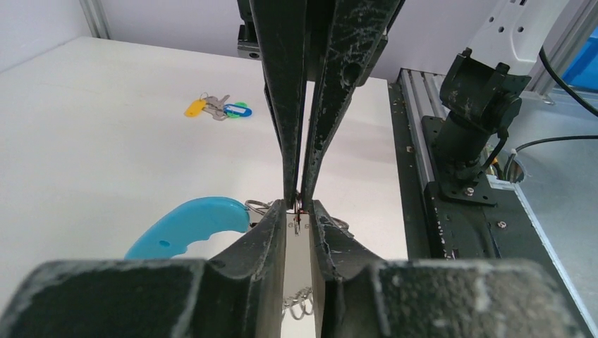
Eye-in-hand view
- fingertip closer (the yellow key @ [198, 105] or the blue segment @ [206, 216]): blue segment
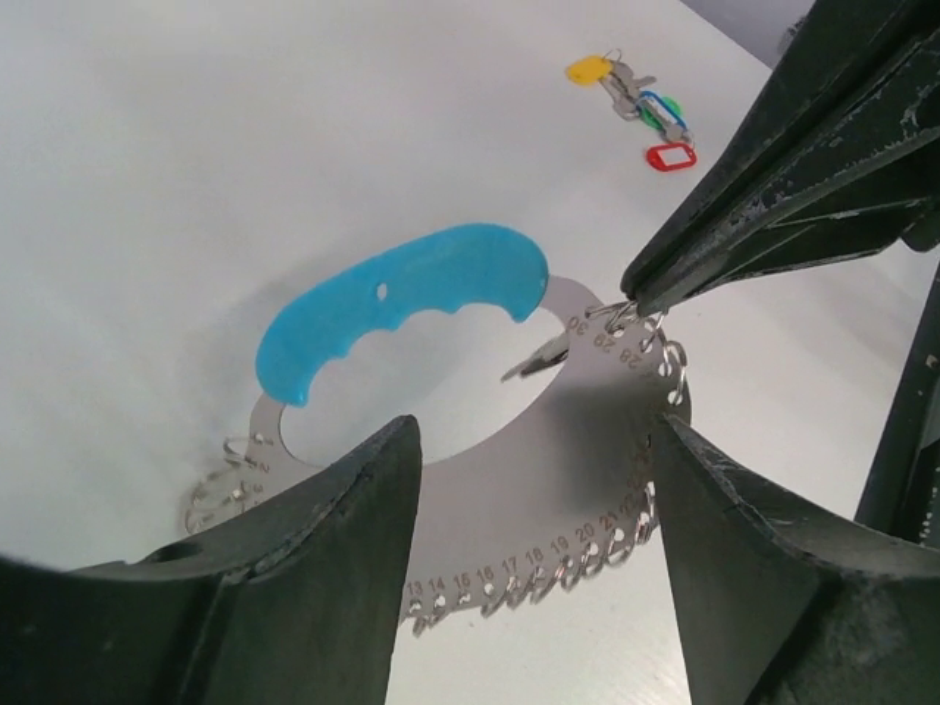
- fingertip closer (the bright blue plastic segment @ [476, 263] or the red tag @ [670, 157]): bright blue plastic segment
